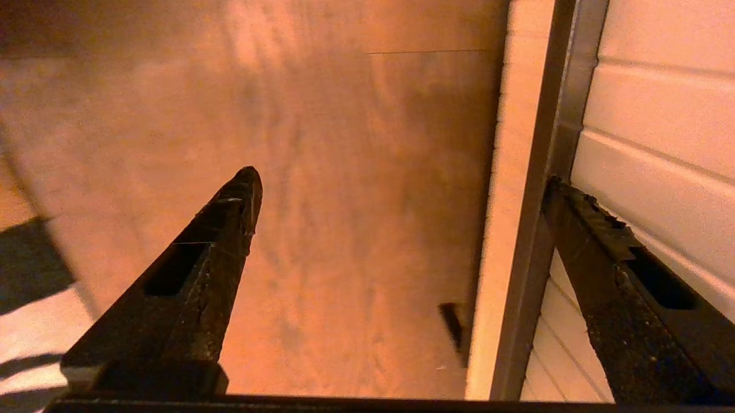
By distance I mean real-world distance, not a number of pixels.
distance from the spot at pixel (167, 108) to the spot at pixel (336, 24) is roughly 18.5 centimetres
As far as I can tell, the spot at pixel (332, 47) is 35.5 centimetres from the camera.
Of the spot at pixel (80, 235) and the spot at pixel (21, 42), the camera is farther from the spot at pixel (80, 235).
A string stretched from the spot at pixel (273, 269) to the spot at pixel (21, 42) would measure 32.4 centimetres.
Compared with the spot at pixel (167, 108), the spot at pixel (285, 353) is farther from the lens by 16.0 centimetres.
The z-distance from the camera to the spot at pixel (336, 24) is 34.7 centimetres.
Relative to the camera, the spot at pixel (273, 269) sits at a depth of 46.1 centimetres.
